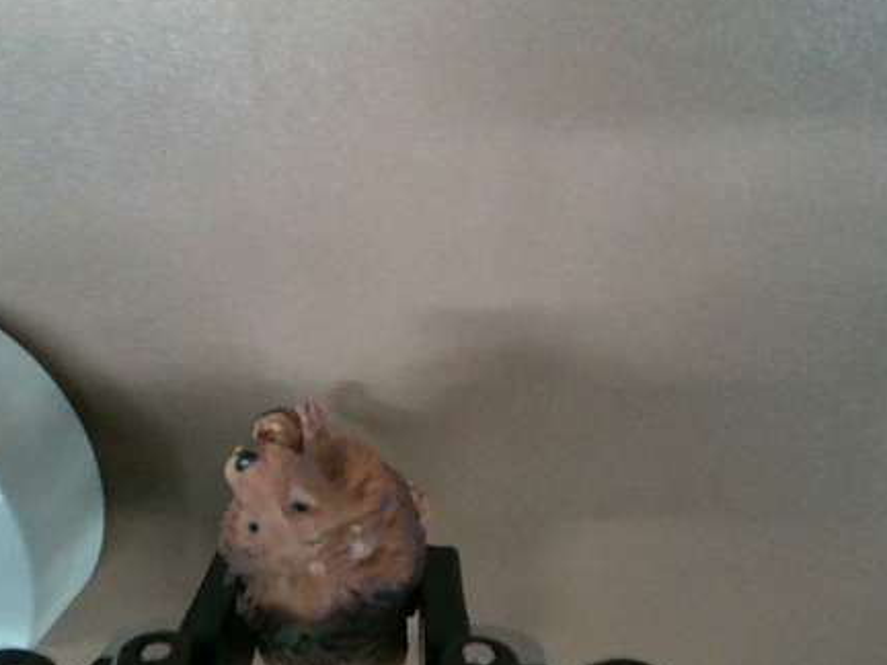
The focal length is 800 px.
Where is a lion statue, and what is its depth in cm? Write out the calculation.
Position in the image: (319, 551)
Edges: (237, 605), (405, 605)
Size in the image = 405 - 237 = 168 px
Physical size ≈ 2.7 cm
Depth = focal length * physical size / size in the image = 800 * 2.7 / 168 = 12.9 cm
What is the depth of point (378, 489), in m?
0.130
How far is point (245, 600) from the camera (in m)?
0.125
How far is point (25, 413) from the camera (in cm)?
19.8
